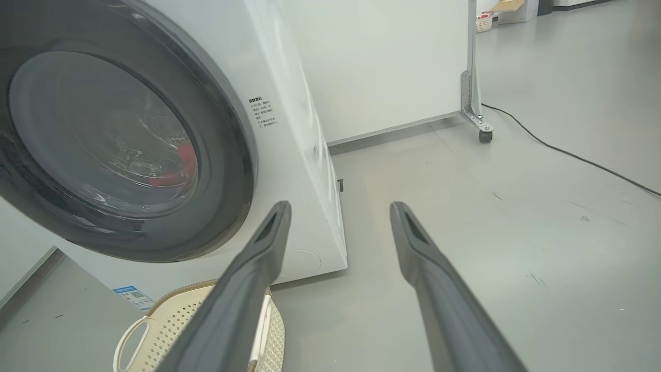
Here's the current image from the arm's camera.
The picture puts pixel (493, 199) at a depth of 27.5 inches.
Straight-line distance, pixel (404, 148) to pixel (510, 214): 20.2 inches.
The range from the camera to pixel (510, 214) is 25.3 inches.
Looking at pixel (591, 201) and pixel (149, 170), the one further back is pixel (591, 201).
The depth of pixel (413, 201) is 30.8 inches.
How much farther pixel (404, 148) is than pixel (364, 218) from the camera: 10.5 inches.
